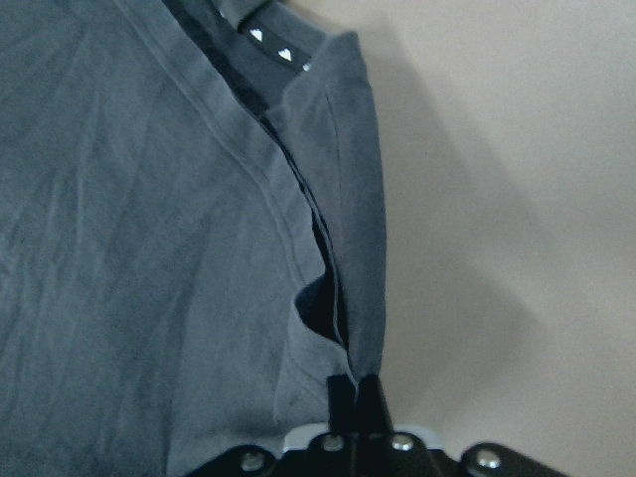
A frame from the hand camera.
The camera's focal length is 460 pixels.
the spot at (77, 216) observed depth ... 240 millimetres
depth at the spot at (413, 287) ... 228 millimetres
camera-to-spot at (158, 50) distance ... 237 millimetres
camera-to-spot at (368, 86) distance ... 191 millimetres
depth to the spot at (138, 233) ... 234 millimetres
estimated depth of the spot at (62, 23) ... 244 millimetres
